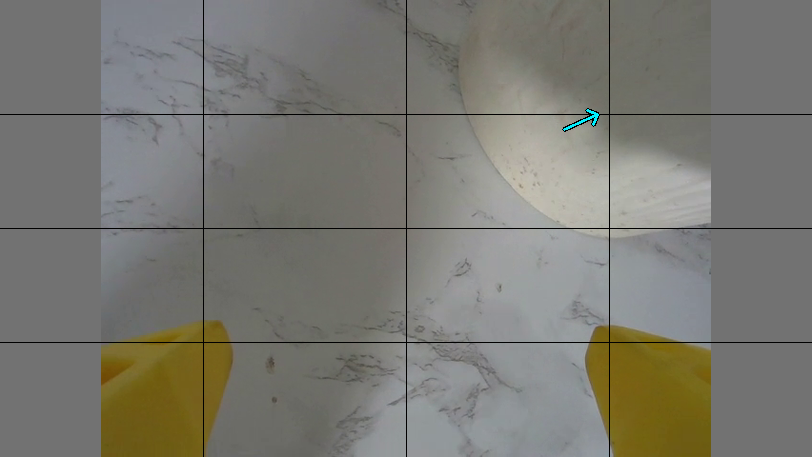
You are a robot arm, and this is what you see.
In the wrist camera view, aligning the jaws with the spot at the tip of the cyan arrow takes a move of 0.085 m right and 0.034 m up.
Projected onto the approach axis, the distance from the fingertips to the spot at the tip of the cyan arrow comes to 0.106 m.
